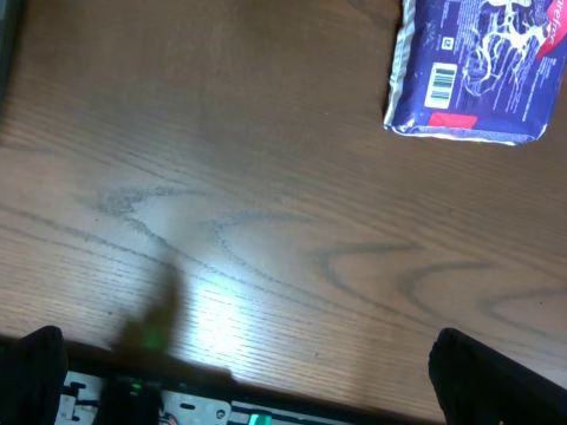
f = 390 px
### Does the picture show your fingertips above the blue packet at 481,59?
no

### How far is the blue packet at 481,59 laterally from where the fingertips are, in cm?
18.6 cm right

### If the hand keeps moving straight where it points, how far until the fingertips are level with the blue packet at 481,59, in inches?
10.0 in

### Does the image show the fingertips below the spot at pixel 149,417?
no

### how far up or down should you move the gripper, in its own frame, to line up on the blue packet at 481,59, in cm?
4.9 cm up

